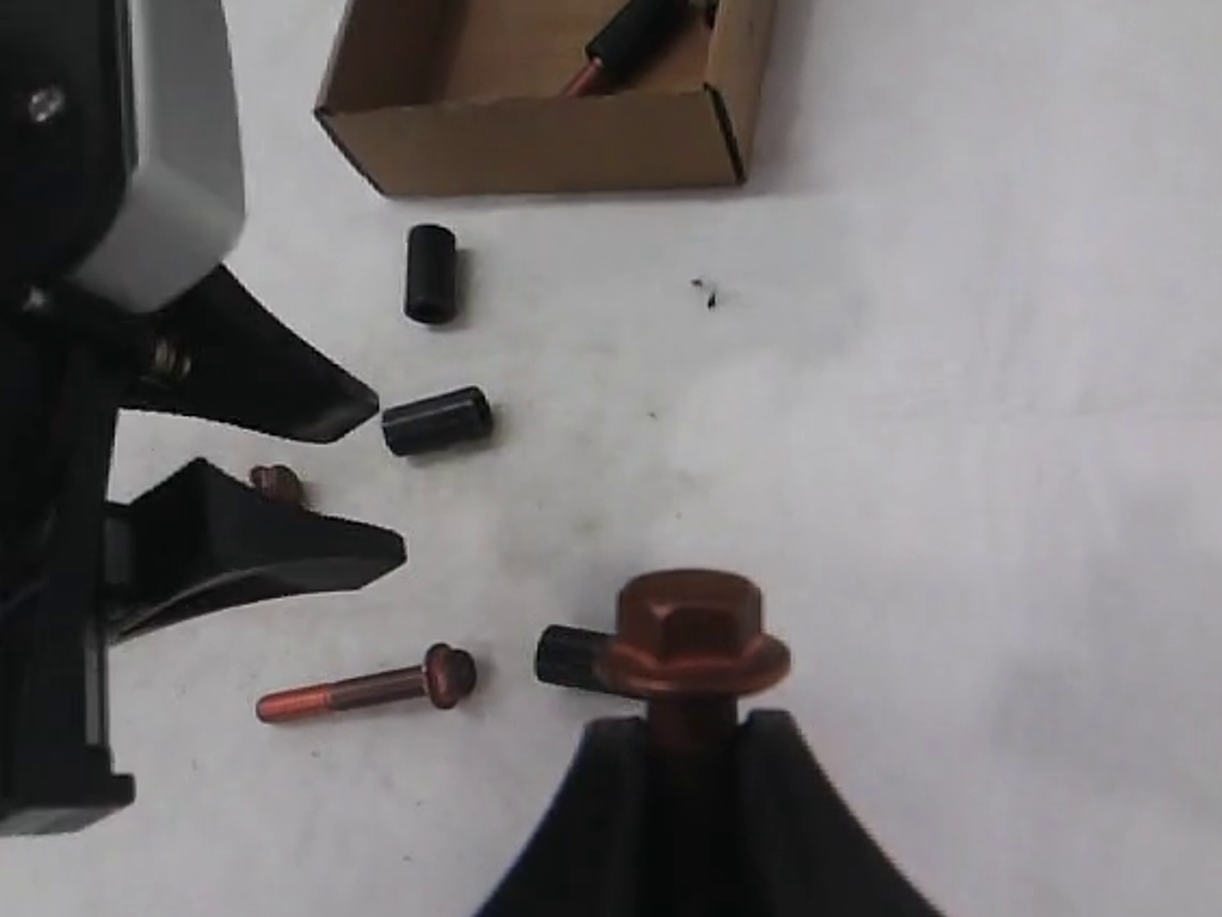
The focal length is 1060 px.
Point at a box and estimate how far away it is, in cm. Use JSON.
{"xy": [547, 135], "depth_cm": 37.3}
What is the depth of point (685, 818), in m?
0.103
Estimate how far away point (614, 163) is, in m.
0.384
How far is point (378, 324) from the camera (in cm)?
40.2
